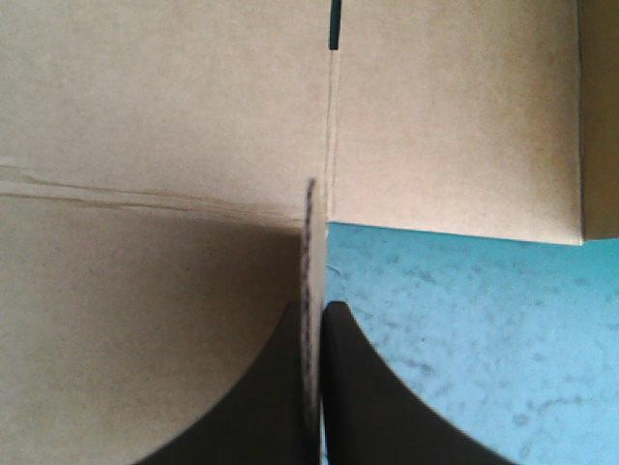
distance from camera to the surface at column 338, row 341? Roughly is fine. Reply in plain English.
Answer:
Roughly 10 cm from the viewpoint.
Can you tell me which is farther away, the surface at column 229, row 419 or the surface at column 387, row 200? Reply in plain English.
Answer:
The surface at column 387, row 200 is the more distant one.
whats closer to the camera the surface at column 255, row 380 or the surface at column 393, row 206
Reply in plain English.
Answer:
The nearer one is the surface at column 255, row 380.
please estimate depth for the surface at column 392, row 376
Roughly is fine. Reply in plain English.
Answer:
Somewhere near 8 cm.
